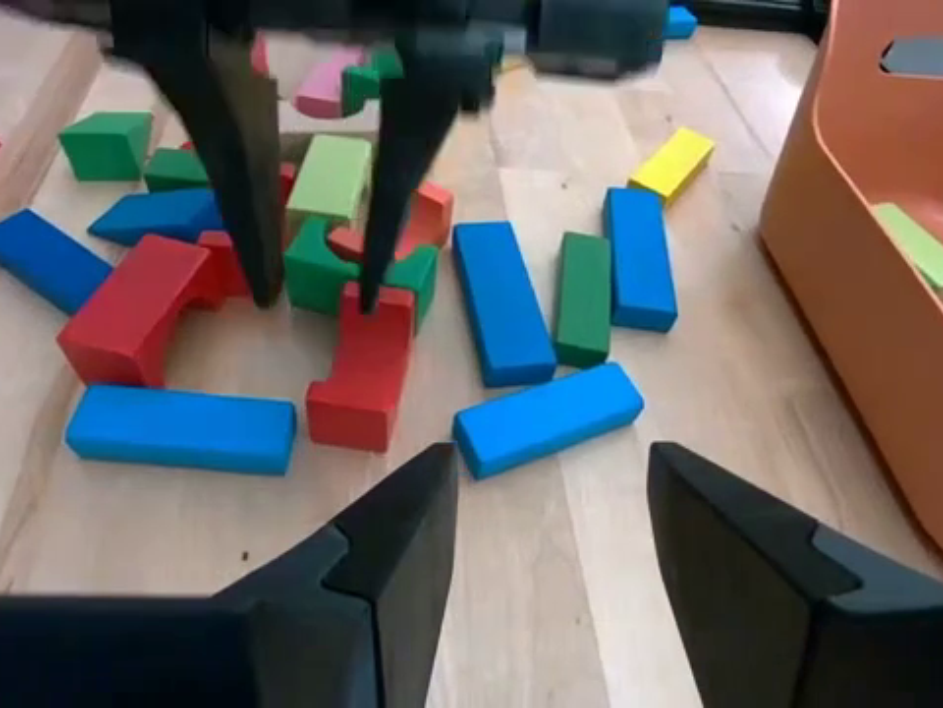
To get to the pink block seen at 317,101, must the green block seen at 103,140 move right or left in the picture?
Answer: Right
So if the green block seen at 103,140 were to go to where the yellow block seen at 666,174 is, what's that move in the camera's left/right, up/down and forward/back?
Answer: Right by 28.5 centimetres, then down by 0.0 centimetres, then forward by 5.6 centimetres
